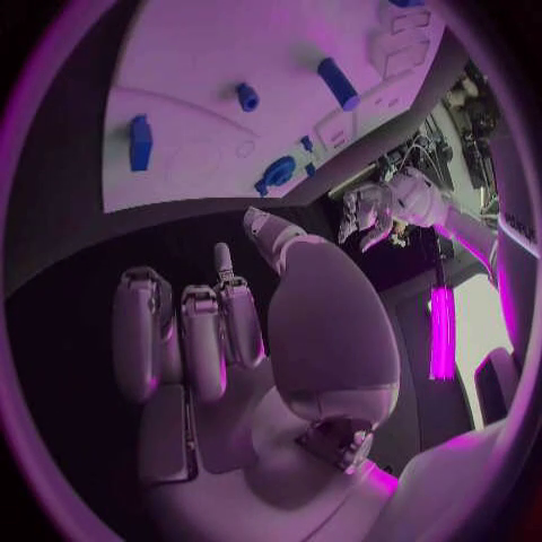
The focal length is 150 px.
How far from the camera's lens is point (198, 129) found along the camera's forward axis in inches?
4.03

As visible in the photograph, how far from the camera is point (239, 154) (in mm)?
166

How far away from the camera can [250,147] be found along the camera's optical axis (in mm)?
163

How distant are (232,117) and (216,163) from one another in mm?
58

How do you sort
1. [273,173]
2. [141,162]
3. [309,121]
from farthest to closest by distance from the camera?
[273,173], [309,121], [141,162]

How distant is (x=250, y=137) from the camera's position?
0.146 meters

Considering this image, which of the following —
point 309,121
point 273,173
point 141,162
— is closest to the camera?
point 141,162

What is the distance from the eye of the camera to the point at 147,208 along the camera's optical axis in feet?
0.526

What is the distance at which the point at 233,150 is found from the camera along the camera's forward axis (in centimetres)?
15.4

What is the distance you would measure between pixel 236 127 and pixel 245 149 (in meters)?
0.040

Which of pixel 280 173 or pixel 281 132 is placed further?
pixel 280 173

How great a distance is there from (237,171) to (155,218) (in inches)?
5.41

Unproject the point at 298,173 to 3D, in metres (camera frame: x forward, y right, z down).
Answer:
(0.310, 0.071, -0.174)

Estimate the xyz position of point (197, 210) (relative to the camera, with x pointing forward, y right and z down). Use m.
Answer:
(0.258, -0.129, -0.090)

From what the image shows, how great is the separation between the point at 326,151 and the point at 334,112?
0.119m

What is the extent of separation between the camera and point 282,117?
0.445 feet

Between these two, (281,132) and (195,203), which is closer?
(281,132)

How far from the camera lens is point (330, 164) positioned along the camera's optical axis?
35.0 centimetres

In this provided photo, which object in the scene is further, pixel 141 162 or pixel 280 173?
pixel 280 173

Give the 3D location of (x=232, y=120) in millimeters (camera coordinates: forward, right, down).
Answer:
(111, -32, -110)

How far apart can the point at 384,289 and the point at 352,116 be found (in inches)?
116.31

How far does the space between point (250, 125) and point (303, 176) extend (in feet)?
0.815

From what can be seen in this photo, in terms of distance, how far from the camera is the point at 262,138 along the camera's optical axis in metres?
0.157
